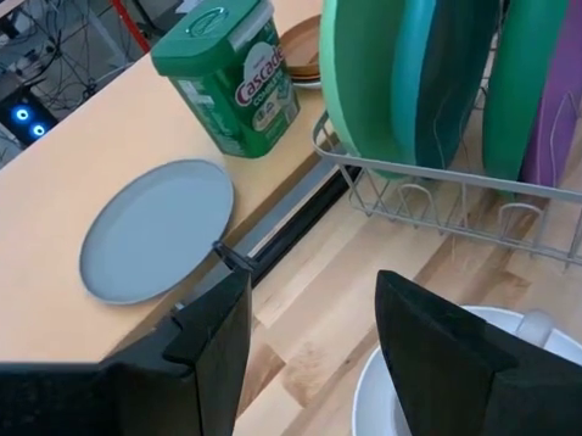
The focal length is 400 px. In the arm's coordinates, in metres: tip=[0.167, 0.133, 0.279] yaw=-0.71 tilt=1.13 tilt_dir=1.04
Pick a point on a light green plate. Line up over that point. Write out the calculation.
Light green plate: at (354, 73)
Spot straight below the gripper: below the image
Gap right in the image ~ 0.035 m
Gap up in the image ~ 0.253 m
Image right, in the arm's axes = (cos(yaw), sin(yaw)) = (cos(-0.71), sin(-0.71)) = (0.758, -0.652)
Image up, in the arm's axes = (-sin(yaw), cos(yaw)) = (0.652, 0.758)
Move = gap right * image right + gap up * image up = 0.035 * (0.758, -0.652) + 0.253 * (0.652, 0.758) = (0.191, 0.169) m
Target = tip + move = (0.167, 0.133) + (0.191, 0.169) = (0.358, 0.302) m
Distance to move = sqrt(0.191**2 + 0.169**2) = 0.255 m
Lined up to begin with (within 0.02 m)? 0.255 >= 0.02, so no
